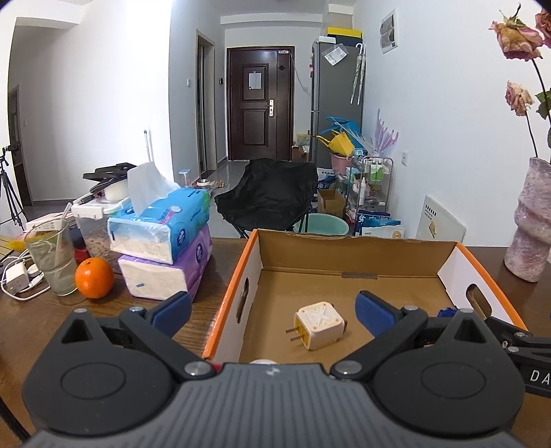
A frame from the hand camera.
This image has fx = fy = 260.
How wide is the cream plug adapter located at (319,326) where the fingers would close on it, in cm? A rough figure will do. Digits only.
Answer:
5
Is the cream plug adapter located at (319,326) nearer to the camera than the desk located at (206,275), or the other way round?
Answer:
cream plug adapter
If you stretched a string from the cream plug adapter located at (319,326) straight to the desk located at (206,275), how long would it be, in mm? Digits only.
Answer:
200
